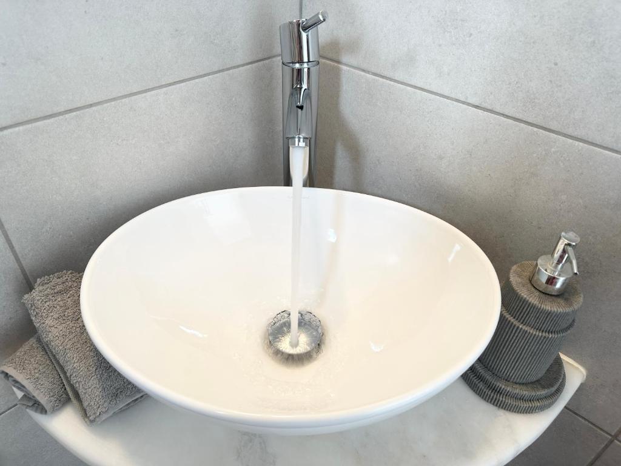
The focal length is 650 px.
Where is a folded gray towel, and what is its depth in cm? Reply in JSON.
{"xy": [77, 349], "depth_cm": 60.6}
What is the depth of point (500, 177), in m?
0.678
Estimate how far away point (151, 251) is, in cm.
68.0
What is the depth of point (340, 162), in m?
0.835
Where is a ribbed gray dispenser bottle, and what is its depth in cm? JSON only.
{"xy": [531, 332], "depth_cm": 60.2}
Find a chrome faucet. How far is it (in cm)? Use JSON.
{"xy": [300, 89], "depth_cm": 67.0}
